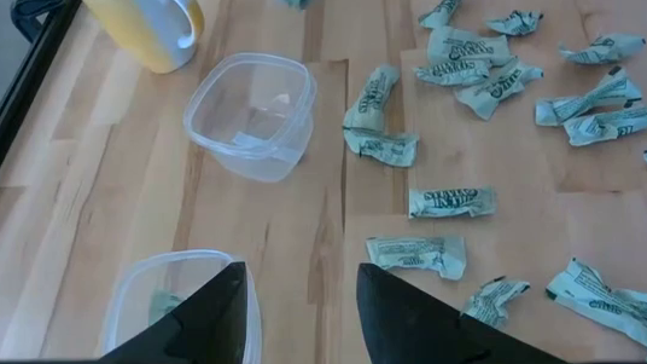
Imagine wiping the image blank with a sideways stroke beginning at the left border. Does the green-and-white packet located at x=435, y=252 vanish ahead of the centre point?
No
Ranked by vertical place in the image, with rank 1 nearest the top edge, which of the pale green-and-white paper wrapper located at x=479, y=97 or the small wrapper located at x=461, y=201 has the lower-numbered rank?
The pale green-and-white paper wrapper
